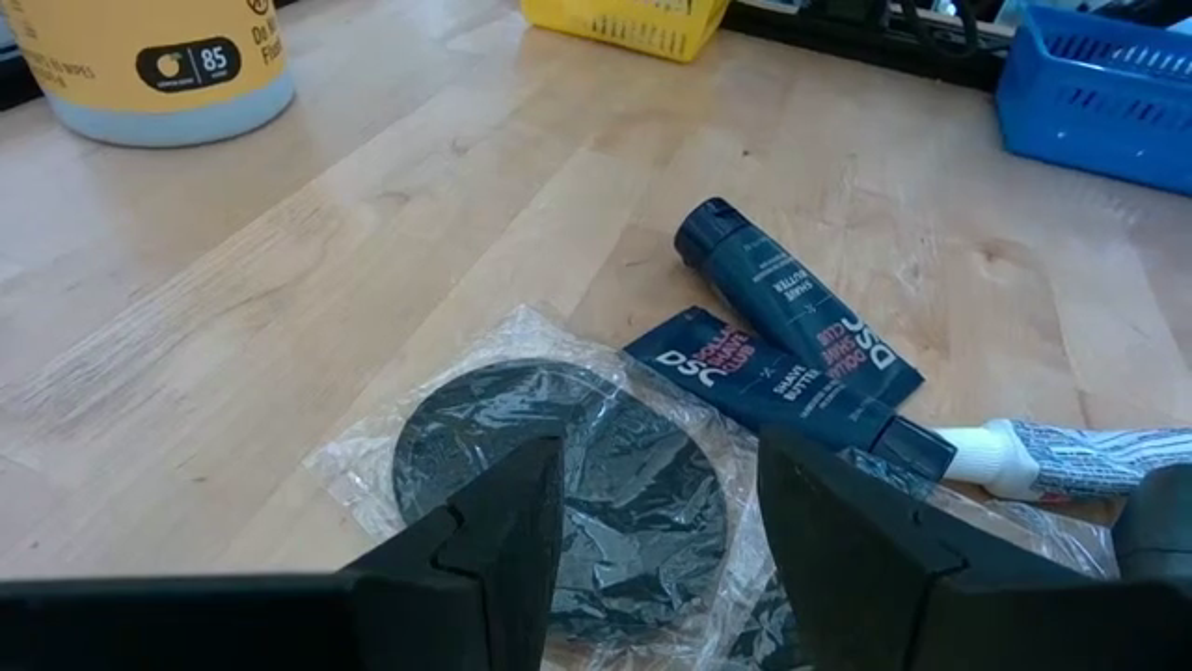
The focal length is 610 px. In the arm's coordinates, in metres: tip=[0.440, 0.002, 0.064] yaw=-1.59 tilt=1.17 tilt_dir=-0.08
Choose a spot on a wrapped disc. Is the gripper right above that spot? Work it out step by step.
Wrapped disc: pixel (639, 494)
Where the gripper would land: (614, 579)
Offset right in the picture: about 0.007 m
Offset up in the picture: about 0.022 m
Picture right, in the arm's axes = (cos(yaw), sin(yaw)) = (cos(-1.59), sin(-1.59)) = (-0.019, -1.000)
Picture up, in the arm's axes = (-sin(yaw), cos(yaw)) = (1.000, -0.019)
Move = offset right * picture right + offset up * picture up = 0.007 * (-0.019, -1.000) + 0.022 * (1.000, -0.019) = (0.022, -0.007) m
New position = tip + move = (0.440, 0.002) + (0.022, -0.007) = (0.462, -0.005) m
Distance to move = sqrt(0.022^2 + (-0.007)^2) = 0.023 m
Lined up (within 0.02 m)? 0.023 >= 0.02, so no
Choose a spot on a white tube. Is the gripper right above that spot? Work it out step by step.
White tube: pixel (1062, 457)
Where the gripper would land: (614, 579)
Offset right in the picture: about 0.135 m
Offset up in the picture: about 0.041 m
Picture right, in the arm's axes = (cos(yaw), sin(yaw)) = (cos(-1.59), sin(-1.59)) = (-0.019, -1.000)
Picture up, in the arm's axes = (-sin(yaw), cos(yaw)) = (1.000, -0.019)
Move = offset right * picture right + offset up * picture up = 0.135 * (-0.019, -1.000) + 0.041 * (1.000, -0.019) = (0.038, -0.136) m
New position = tip + move = (0.440, 0.002) + (0.038, -0.136) = (0.478, -0.134) m
Distance to move = sqrt(0.038^2 + (-0.136)^2) = 0.141 m
Lined up (within 0.02 m)? 0.141 >= 0.02, so no
